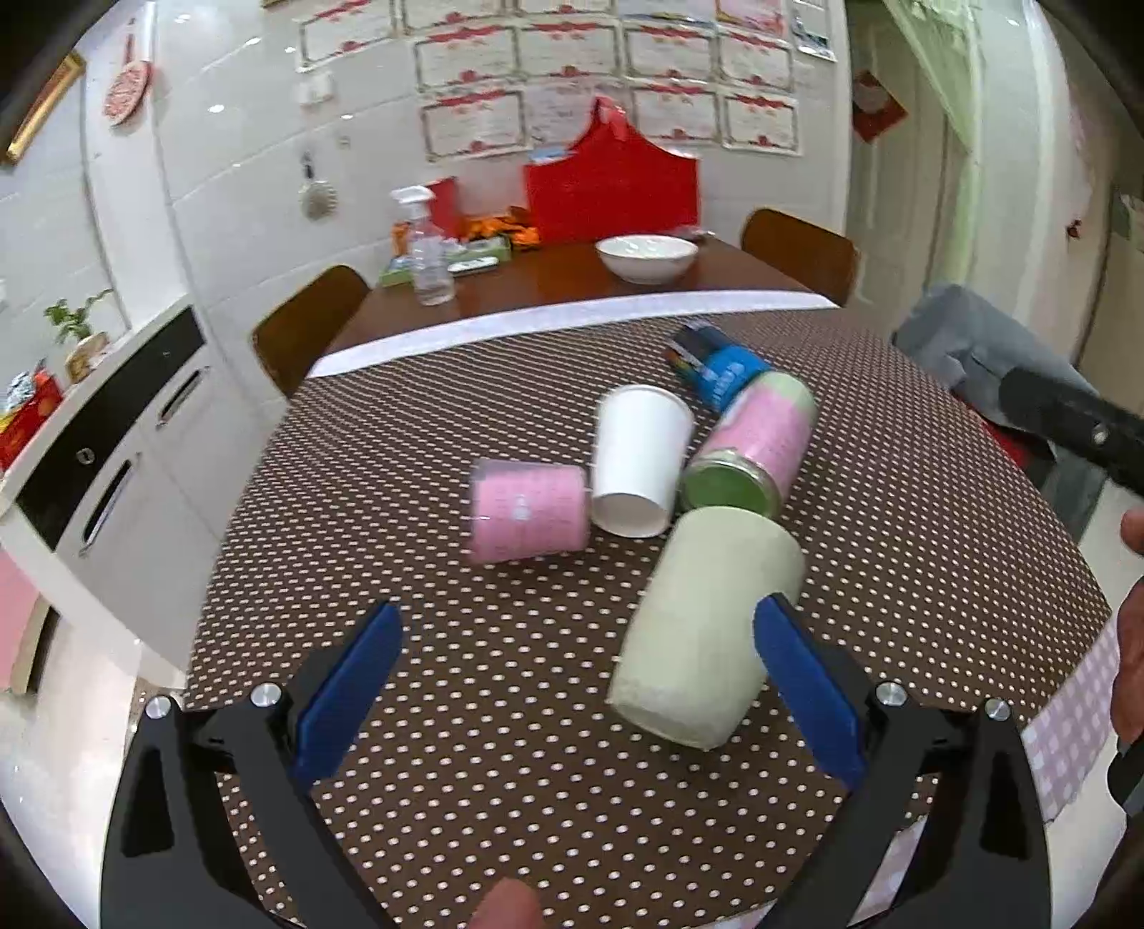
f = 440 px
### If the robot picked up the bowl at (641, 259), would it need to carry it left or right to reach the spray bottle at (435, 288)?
left

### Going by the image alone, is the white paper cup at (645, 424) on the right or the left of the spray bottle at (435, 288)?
right

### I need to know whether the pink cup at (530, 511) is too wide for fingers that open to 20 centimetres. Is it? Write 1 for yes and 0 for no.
0

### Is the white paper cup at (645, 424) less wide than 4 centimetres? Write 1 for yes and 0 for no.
0

